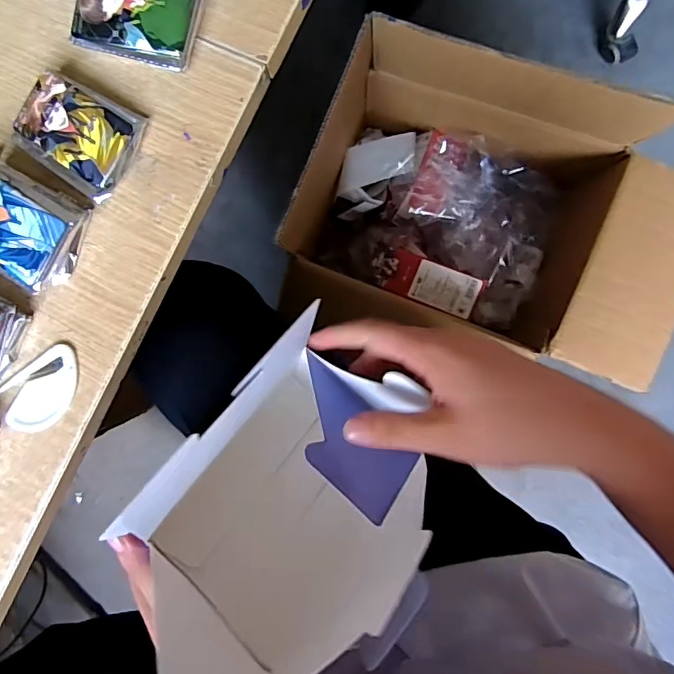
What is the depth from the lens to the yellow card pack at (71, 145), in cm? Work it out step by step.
Edges: (21, 107), (128, 164)
True size parallel to the image plane ~ 9.2 cm
Apparent size = sqrt((128 - 21)**2 + (164 - 107)**2) = 121 px
Focal length ~ 490 px
Depth = focal length * true size / apparent size = 490 * 9.2 / 121 = 37.3 cm
